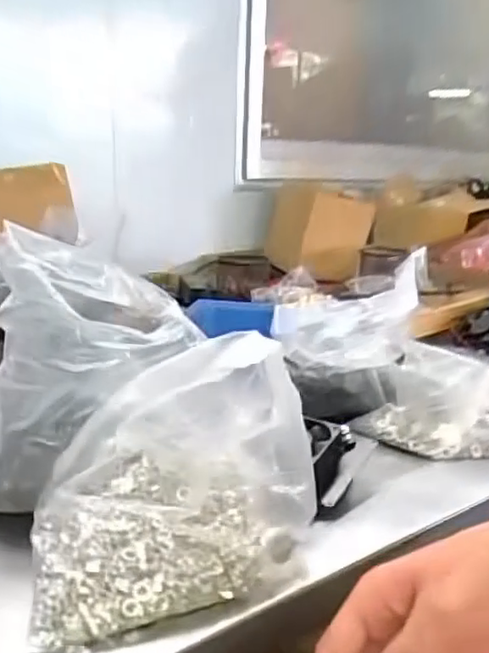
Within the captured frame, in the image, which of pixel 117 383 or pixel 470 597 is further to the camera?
pixel 117 383

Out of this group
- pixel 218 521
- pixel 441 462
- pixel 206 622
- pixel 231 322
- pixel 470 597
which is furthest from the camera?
pixel 231 322

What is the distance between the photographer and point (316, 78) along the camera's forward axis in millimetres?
2544

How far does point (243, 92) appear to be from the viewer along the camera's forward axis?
3.909ft

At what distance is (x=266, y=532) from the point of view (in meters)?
0.393

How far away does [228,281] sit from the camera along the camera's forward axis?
1195mm

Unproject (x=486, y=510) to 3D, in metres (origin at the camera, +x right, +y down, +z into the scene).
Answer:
(0.191, 0.145, 0.496)

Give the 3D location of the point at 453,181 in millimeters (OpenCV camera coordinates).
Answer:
(540, -366, 1722)

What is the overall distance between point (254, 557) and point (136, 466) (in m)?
0.100

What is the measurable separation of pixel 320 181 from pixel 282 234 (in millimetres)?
153

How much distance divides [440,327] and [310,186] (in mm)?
696

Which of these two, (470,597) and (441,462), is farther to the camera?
(441,462)

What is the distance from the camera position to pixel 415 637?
30.1 cm

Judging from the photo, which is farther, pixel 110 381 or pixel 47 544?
pixel 110 381

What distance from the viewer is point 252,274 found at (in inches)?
45.86

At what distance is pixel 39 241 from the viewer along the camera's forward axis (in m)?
0.458

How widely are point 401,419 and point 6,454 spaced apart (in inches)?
14.19

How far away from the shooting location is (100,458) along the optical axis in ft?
1.392

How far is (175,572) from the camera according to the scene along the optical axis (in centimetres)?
35.2

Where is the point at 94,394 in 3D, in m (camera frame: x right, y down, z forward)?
(-0.101, 0.047, 0.429)

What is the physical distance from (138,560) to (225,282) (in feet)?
2.862

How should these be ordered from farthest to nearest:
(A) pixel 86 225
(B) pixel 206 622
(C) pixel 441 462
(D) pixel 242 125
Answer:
(A) pixel 86 225, (D) pixel 242 125, (C) pixel 441 462, (B) pixel 206 622

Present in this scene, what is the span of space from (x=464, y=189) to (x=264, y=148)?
1.602ft
